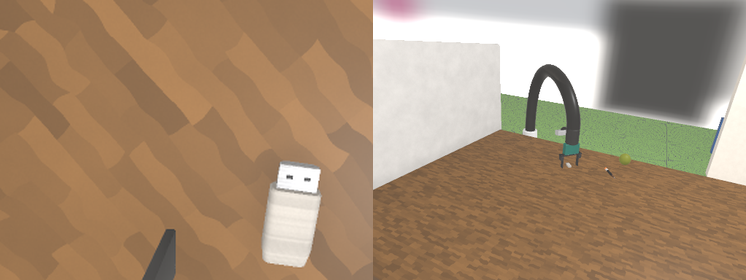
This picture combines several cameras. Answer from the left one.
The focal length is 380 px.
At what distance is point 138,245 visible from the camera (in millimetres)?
155

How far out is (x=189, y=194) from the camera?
0.476 ft

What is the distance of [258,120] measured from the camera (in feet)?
0.43

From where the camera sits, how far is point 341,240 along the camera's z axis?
139 mm

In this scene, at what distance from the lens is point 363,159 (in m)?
0.13

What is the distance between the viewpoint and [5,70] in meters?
0.14

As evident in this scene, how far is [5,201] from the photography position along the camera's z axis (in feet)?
0.53
